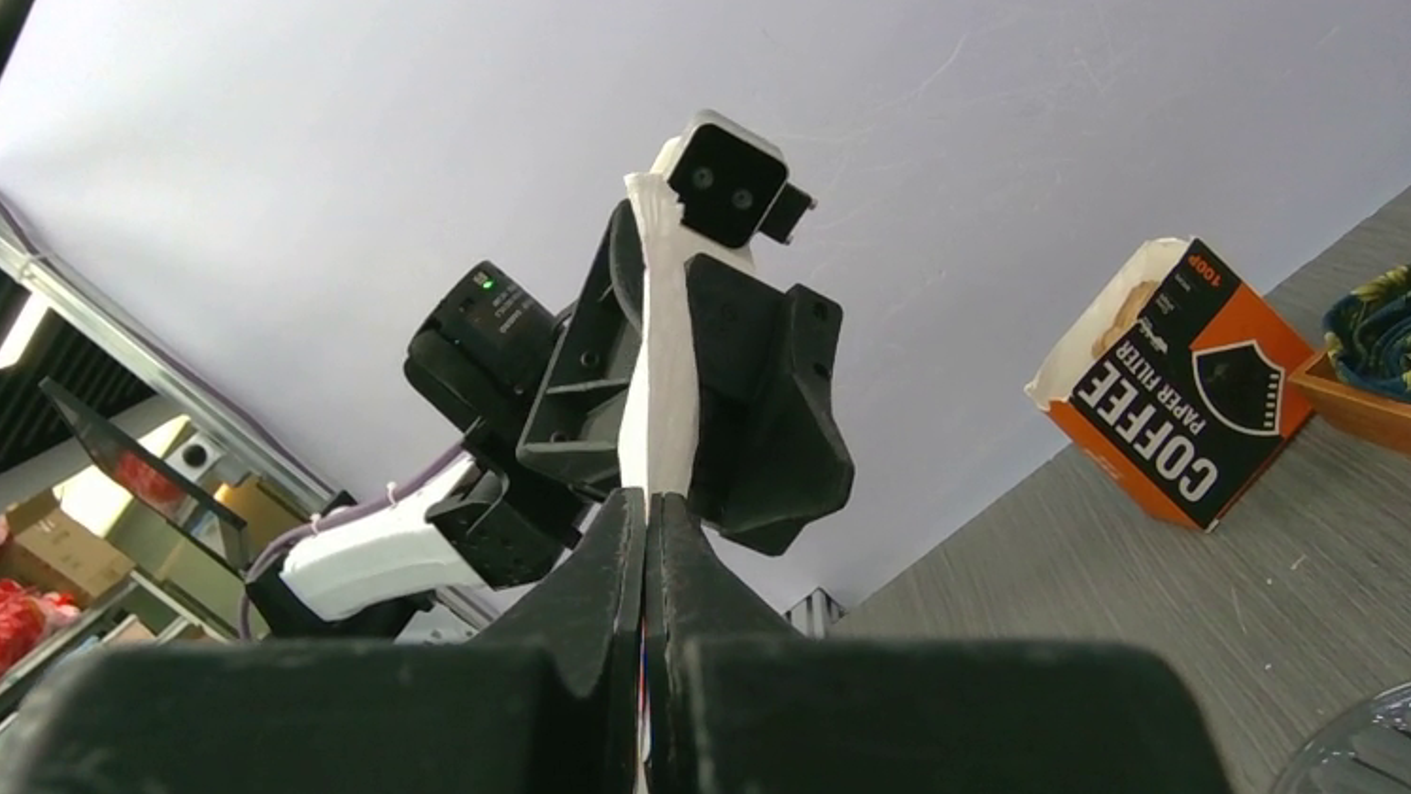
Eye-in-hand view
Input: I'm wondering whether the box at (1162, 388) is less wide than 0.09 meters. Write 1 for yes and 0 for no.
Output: 0
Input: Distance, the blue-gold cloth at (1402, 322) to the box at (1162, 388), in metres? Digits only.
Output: 0.121
